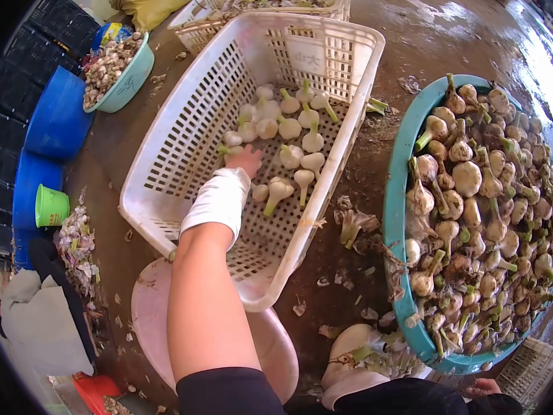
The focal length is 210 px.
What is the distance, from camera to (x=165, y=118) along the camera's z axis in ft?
1.158

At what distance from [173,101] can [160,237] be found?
0.264 meters

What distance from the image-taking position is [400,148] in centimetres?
30.8

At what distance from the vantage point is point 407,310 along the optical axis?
27.3cm

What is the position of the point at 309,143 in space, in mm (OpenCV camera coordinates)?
(82, -162, 514)

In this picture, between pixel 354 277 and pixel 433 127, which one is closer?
pixel 433 127

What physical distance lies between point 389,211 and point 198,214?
0.918 ft

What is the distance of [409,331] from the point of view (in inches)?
10.60

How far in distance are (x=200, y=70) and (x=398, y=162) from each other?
43.1 cm

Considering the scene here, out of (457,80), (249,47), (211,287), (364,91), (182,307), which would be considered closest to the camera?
(182,307)

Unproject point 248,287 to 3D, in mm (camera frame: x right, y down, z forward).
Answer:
(-45, 123, 309)

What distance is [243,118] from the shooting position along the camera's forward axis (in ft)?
1.756

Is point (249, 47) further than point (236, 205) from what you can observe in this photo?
Yes

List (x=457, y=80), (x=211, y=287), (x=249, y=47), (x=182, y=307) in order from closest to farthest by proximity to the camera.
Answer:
(x=182, y=307), (x=211, y=287), (x=457, y=80), (x=249, y=47)

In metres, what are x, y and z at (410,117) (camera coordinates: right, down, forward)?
(0.246, -0.165, 0.309)

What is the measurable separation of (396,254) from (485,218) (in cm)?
24.4

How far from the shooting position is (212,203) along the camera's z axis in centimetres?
26.4

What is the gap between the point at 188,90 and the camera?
366 mm

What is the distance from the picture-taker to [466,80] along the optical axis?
284 mm

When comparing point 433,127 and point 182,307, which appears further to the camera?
point 433,127

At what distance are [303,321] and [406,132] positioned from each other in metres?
0.510

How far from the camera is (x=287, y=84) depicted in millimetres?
579

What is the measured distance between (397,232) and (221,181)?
28.8 centimetres
